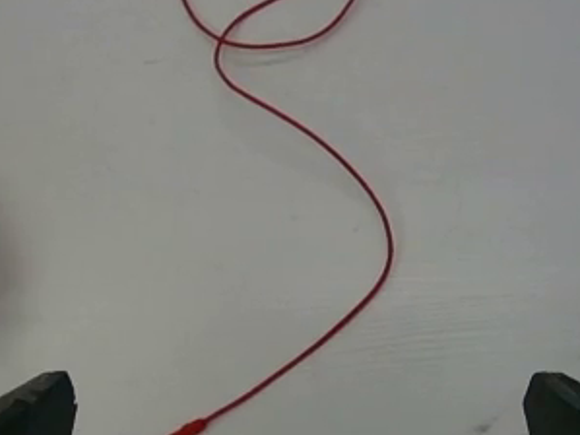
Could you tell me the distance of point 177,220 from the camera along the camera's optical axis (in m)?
0.469

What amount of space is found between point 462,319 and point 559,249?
0.067m

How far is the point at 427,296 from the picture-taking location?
0.428 meters

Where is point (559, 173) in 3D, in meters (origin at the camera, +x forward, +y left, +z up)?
(0.435, -0.155, 0.025)

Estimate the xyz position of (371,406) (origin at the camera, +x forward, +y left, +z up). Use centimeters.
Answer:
(41.4, -4.5, -10.4)

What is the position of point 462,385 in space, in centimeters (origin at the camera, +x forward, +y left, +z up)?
(40.9, -9.4, -9.1)

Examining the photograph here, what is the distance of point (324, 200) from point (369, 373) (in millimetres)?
106

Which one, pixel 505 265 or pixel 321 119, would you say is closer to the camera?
pixel 505 265

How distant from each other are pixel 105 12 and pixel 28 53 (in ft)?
0.195

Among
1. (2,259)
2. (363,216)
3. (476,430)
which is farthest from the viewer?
(2,259)

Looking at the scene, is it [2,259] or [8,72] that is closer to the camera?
[2,259]

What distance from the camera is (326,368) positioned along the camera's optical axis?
0.425 metres

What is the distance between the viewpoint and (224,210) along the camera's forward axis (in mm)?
466

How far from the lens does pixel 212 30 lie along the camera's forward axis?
1.660 ft

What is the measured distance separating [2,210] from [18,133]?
0.177 feet

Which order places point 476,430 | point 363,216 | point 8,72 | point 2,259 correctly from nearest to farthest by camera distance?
point 476,430 → point 363,216 → point 2,259 → point 8,72

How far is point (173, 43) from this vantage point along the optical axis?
0.508 m

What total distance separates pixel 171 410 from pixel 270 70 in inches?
8.57

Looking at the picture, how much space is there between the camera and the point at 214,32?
50.5cm

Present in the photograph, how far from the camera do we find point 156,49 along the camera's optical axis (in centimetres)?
50.9

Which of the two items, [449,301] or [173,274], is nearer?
[449,301]

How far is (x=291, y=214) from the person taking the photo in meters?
0.457

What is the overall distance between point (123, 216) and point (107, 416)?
122 mm
